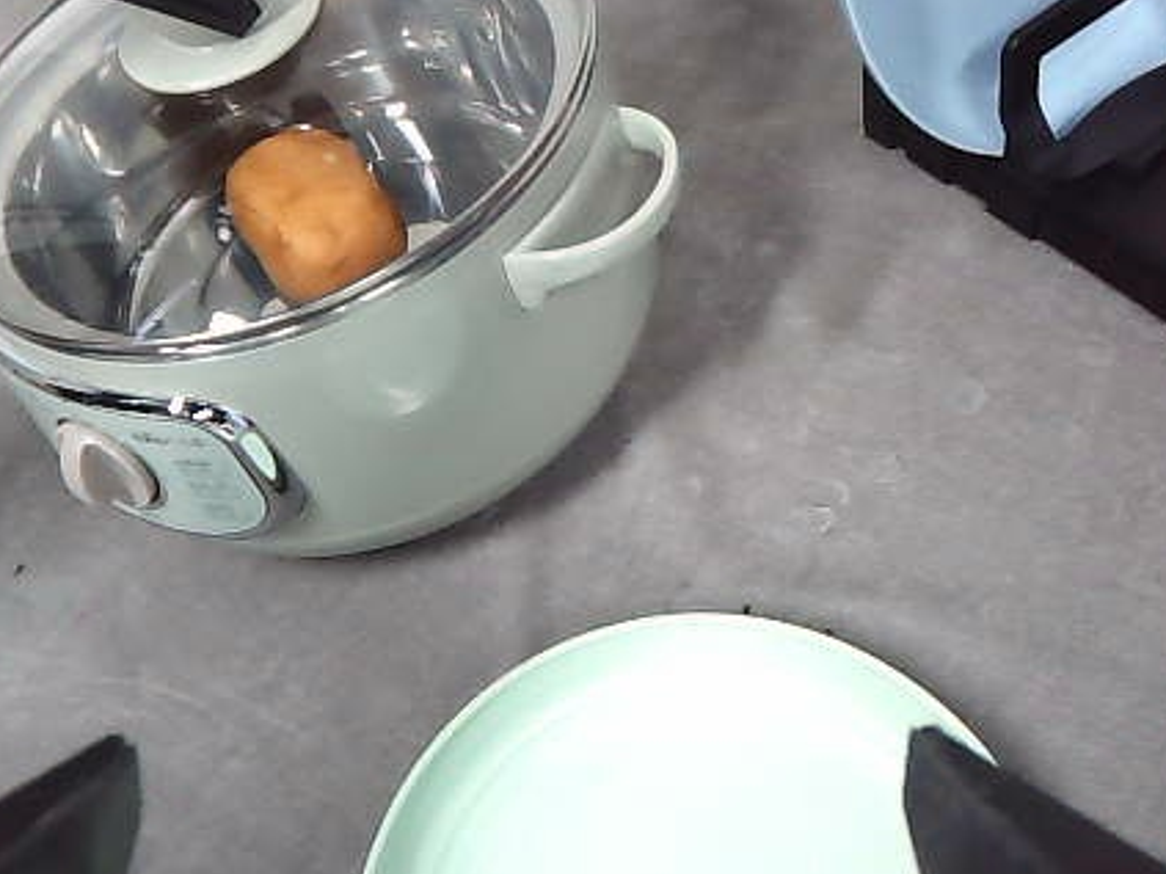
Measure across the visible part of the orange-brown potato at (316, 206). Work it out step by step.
Actual size ≈ 5.2 cm
Edges: (255, 249), (368, 171)
Size in the image = √((368 - 255)² + (249 - 171)²) = 137 px
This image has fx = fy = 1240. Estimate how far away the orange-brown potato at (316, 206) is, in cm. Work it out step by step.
Distance from the camera = focal length × actual size / size in the image = 1240 × 5.2 / 137 = 47.1 cm
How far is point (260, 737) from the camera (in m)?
0.45
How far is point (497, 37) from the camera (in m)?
0.48
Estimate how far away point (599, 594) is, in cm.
44.6
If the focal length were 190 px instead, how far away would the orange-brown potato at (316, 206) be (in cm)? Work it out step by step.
Distance from the camera = focal length × actual size / size in the image = 190 × 5.2 / 137 = 7.2 cm
